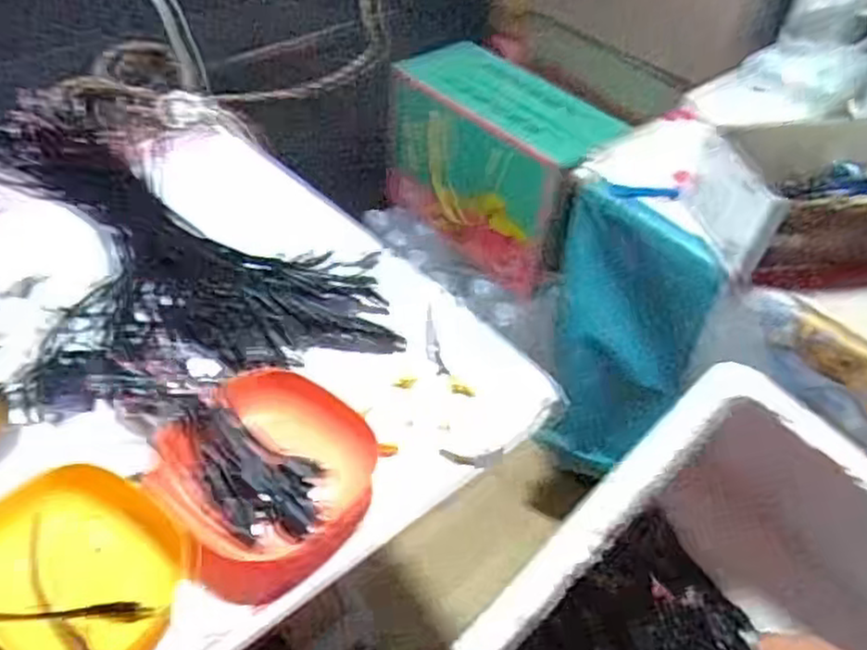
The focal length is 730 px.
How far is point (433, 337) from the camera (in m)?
0.62
